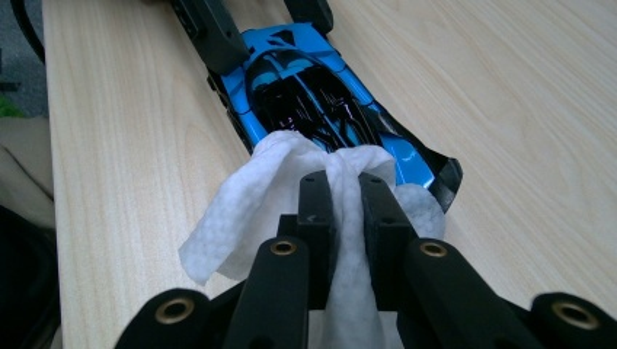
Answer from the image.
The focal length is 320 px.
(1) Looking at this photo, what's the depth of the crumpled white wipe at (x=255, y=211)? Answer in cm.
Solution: 8.1 cm.
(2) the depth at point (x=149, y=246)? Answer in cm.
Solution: 13.7 cm.
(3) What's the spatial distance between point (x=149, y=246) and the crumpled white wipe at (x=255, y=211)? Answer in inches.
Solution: 3.2 in.
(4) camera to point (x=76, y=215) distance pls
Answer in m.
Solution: 0.143 m.
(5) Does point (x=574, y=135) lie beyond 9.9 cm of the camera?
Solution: Yes.
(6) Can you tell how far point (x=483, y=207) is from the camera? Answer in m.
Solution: 0.156 m.
